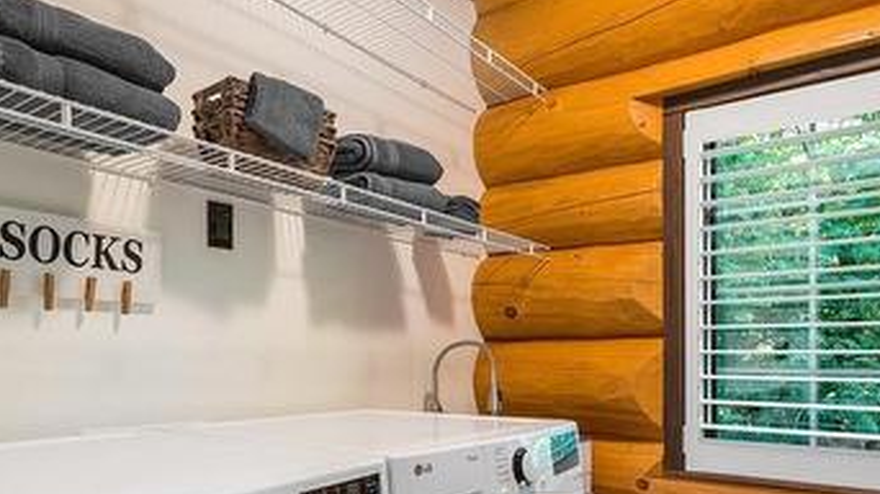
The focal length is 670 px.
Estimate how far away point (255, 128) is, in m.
1.302
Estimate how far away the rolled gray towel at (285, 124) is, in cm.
131.4
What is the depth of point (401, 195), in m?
1.620
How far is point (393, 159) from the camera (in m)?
1.611
